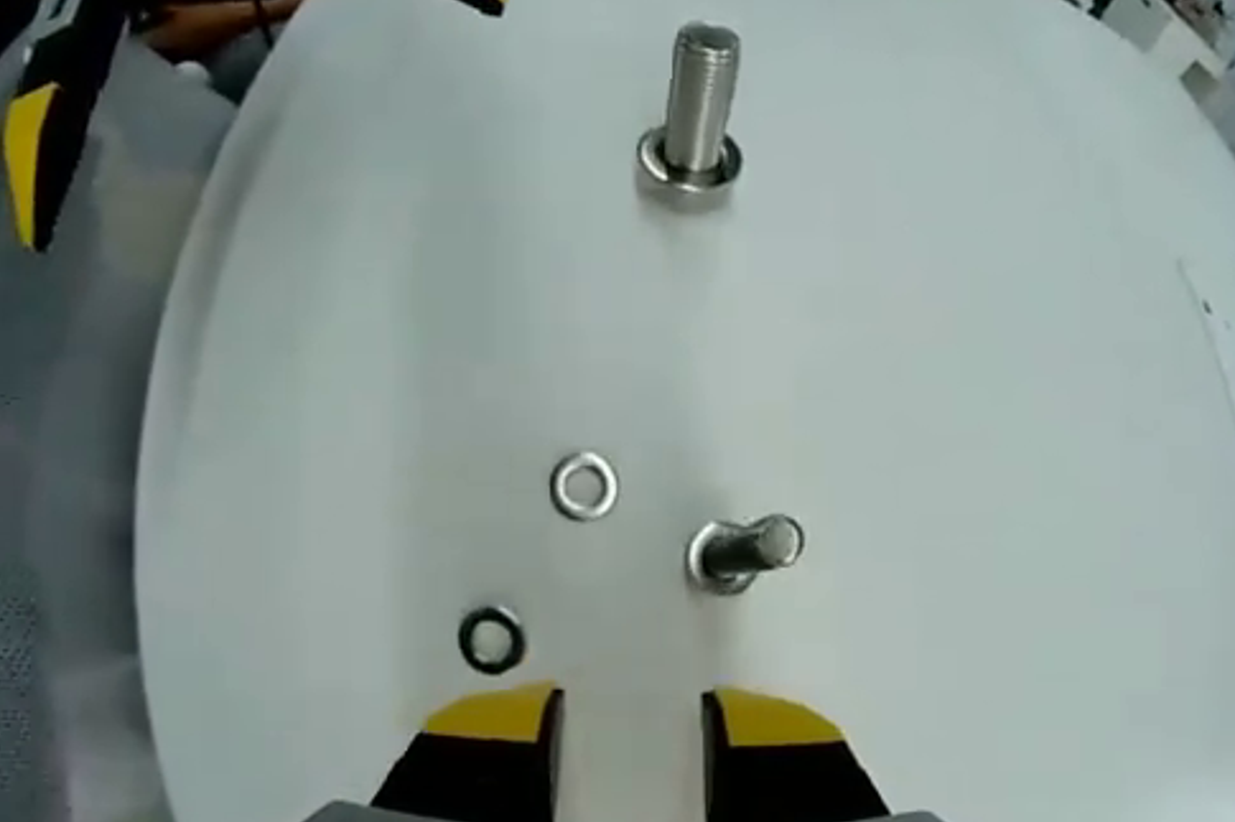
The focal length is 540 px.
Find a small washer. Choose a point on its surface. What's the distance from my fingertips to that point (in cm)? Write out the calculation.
Where the fingertips would meet: at (626, 704), depth ≈ 12.5 cm
Small washer: at (581, 464), depth ≈ 15.2 cm
Ahead = object depth - fingertip depth = 15.2 - 12.5 = 2.7 cm
Right of the fingertips ≈ -1.2 cm
Down from the fingertips ≈ -6.0 cm
Straight-line distance = sqrt(ahead^2 + right^2 + down^2) = sqrt(2.7^2 + (-1.2)^2 + (-6.0)^2) = 6.7 cm
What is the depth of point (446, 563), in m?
0.15
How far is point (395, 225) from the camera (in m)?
0.18
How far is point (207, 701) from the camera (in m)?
0.14
